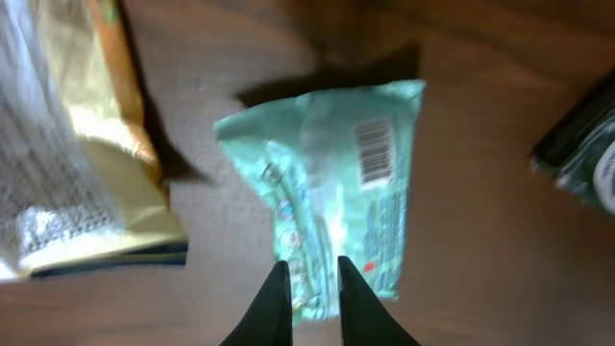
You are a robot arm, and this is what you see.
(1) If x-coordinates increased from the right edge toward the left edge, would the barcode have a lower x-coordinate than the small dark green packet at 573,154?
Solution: no
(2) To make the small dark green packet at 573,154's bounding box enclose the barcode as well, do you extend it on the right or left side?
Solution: left
